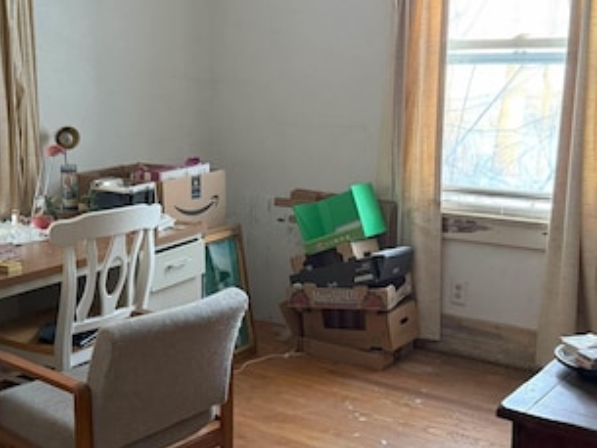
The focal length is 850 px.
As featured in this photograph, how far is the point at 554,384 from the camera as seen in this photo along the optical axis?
2.21m

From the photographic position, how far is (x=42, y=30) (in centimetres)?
351

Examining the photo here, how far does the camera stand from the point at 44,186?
3.58 meters

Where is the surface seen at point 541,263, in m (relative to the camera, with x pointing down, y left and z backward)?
(0.16, -1.02, -3.69)

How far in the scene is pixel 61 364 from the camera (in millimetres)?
2634

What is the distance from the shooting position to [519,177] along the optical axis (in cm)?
374

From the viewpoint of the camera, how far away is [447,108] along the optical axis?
3.82m

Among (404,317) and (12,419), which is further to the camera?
(404,317)

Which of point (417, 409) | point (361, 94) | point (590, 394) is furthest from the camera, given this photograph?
point (361, 94)

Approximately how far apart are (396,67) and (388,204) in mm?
620

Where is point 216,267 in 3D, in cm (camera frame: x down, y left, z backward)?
(20, 38, -395)

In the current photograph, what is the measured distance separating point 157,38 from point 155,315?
7.75ft

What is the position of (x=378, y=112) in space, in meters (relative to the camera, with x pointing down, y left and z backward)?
(-0.52, -0.37, -4.00)

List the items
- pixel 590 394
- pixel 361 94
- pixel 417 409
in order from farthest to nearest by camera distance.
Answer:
pixel 361 94
pixel 417 409
pixel 590 394

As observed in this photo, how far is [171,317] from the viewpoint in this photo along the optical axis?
2115mm

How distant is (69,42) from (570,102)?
2100 mm

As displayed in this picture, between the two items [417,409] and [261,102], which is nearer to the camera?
[417,409]

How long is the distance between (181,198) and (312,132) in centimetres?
84

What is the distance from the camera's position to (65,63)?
364 centimetres

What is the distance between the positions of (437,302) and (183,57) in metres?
1.75

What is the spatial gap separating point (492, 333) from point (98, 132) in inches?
78.4

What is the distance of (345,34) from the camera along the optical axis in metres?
4.04

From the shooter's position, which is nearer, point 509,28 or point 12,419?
point 12,419
